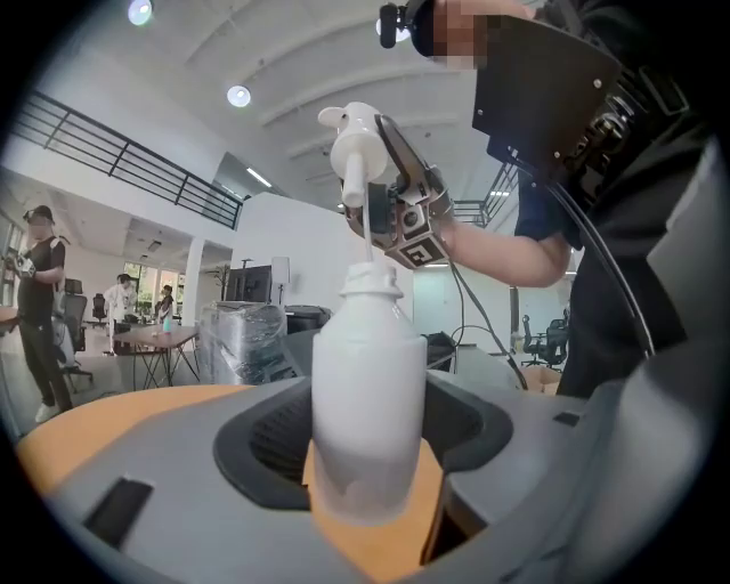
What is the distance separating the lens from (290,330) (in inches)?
87.77

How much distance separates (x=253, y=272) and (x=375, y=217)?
4036 millimetres

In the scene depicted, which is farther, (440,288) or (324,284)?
(440,288)

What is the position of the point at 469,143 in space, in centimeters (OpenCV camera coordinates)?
(365.9, -501.2, 437.0)

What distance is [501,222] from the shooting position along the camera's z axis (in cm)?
329.3

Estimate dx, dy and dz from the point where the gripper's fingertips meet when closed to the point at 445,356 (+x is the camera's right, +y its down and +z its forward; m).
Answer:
(0.888, 0.715, 1.607)

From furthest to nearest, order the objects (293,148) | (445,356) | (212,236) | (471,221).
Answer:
(293,148)
(471,221)
(212,236)
(445,356)

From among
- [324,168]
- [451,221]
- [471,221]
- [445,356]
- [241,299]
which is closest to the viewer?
[451,221]

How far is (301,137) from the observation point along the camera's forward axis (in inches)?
202.14

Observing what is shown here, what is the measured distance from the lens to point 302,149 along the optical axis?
5717 millimetres

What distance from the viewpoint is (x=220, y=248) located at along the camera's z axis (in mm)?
4528

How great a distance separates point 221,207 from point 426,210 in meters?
6.67

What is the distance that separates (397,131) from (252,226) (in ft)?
18.19

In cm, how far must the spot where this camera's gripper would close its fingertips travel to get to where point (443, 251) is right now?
21.0

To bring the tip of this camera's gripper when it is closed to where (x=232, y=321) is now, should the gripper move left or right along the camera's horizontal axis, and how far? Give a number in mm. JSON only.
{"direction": "left", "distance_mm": 1175}

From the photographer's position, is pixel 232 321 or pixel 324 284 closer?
pixel 232 321

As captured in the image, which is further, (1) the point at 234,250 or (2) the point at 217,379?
(1) the point at 234,250

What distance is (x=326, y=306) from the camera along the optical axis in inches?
132.87

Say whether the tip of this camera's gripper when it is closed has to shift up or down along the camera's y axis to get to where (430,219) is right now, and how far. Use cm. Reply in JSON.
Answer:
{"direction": "up", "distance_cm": 15.0}

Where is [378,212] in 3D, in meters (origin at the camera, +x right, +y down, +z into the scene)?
(0.021, -0.113, 0.248)

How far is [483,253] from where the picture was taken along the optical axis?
269mm

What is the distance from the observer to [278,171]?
5.94 m

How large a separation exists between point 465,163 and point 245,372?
843.9 centimetres

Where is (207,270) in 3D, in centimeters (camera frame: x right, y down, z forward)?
(-728.0, -74.5, 633.1)

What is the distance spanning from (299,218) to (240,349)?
11.302ft

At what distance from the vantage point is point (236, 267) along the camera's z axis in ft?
14.19

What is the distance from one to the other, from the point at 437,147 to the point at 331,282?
20.854ft
